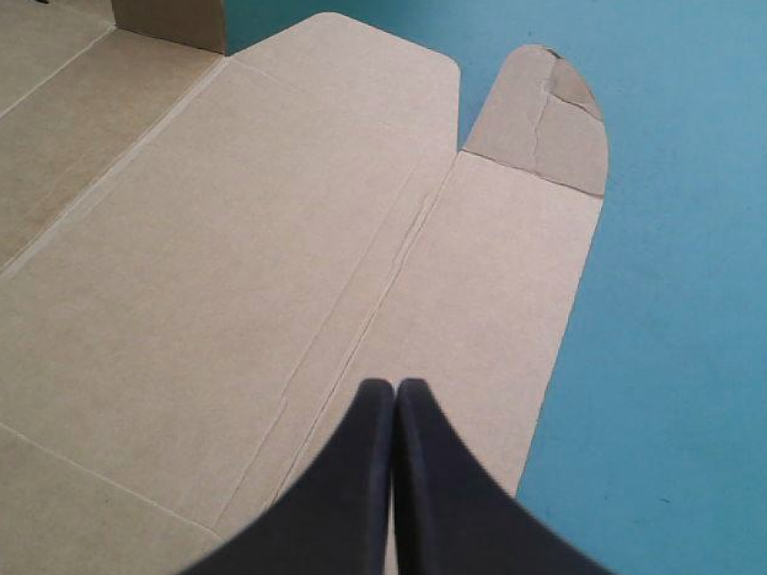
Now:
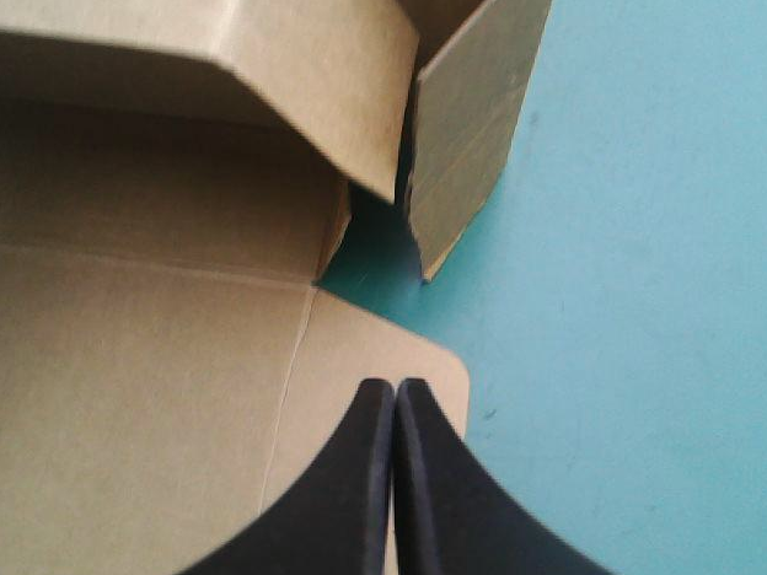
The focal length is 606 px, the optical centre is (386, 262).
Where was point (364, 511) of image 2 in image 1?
on the gripper
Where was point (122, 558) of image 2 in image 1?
[71, 489]
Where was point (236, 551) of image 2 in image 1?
on the gripper
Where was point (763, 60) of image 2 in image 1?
[750, 141]
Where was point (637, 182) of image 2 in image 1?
[638, 217]
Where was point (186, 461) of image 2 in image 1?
[164, 399]
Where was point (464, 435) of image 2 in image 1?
[461, 413]
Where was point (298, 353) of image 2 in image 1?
[299, 313]
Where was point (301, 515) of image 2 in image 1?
on the gripper
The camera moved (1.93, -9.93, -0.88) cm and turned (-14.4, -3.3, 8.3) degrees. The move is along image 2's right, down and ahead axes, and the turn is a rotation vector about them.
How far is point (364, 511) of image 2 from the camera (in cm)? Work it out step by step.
Same point in image 1: it moves with the camera, so can't triangulate
Depth by eye ≈ 7.4 cm
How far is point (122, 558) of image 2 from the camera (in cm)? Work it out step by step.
Same point in image 1: (71, 489)
Lens distortion: small
Without the rotation = (71, 489) rotated by (14.4, 3.3, -8.3) degrees = (155, 360)
Shift in y = 360 − 558 = -198 px
Pixels from centre = 360 − 262 = 98 px
Depth = (focal length × move down − pixels from centre × move ahead) / shift = (606 × (-9.93) − 98 × (-0.88)) / (-198) = (-6017.58 − (-86.24)) / (-198) = -5931.34 / (-198) = 30.0 cm
